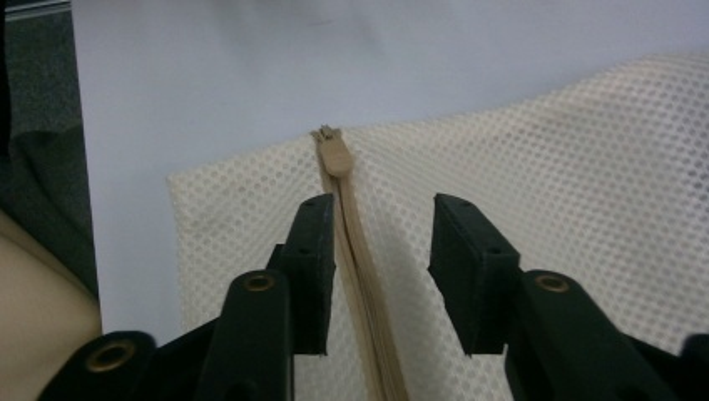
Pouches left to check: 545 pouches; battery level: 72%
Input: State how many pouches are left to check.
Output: 545 pouches
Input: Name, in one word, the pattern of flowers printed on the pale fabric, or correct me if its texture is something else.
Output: Mesh
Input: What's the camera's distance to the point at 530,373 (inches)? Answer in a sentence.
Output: In camera coordinates, the point at 530,373 has a depth of 2.5 inches.
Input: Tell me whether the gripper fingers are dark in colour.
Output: Yes, they are black.
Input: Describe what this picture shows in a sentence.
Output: A black two-fingered gripper is held over a cream mesh fabric item with a tan zipper, lying on a pale flat surface.
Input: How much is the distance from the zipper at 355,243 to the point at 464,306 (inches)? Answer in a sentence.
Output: The direct distance between the zipper at 355,243 and the point at 464,306 works out to 2.6 inches.
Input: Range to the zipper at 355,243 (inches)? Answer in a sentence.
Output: Measured from the camera, the zipper at 355,243 is 5.5 inches away.
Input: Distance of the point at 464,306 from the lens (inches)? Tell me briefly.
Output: The camera depth at the point at 464,306 is 3.1 inches.
